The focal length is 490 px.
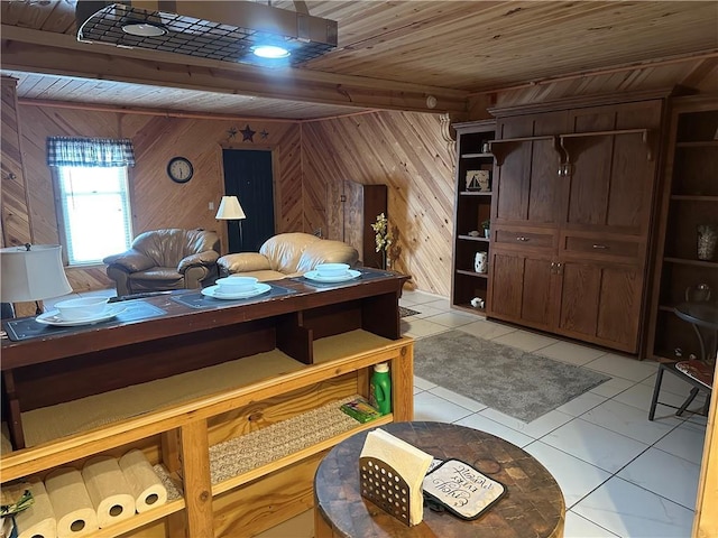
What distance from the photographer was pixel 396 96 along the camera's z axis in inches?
202

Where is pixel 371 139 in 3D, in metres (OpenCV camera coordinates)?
(0.19, -1.90, 7.18)

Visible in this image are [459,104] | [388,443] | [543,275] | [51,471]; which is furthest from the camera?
[459,104]

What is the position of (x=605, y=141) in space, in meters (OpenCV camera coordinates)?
(2.08, -1.07, 4.12)

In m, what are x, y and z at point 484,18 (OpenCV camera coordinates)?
(0.74, -1.48, 2.90)

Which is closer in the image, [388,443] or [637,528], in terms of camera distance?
[388,443]

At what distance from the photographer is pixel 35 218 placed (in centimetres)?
636

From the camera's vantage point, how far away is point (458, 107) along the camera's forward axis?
5.70 m

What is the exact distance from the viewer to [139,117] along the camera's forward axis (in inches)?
274

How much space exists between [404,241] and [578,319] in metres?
2.95

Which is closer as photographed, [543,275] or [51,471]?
[51,471]

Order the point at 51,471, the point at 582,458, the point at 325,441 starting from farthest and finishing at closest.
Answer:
the point at 582,458, the point at 325,441, the point at 51,471

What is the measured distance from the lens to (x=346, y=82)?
4.53 m

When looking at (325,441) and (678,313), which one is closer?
(325,441)

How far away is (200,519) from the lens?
1798mm

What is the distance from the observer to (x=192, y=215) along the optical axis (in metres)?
7.63

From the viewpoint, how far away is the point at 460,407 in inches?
132

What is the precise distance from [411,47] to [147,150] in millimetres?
4937

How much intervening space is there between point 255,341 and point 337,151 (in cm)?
607

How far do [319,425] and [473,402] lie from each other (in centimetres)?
155

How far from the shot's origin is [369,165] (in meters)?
7.29

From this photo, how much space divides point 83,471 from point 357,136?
6374 millimetres

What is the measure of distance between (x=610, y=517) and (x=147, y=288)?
503cm
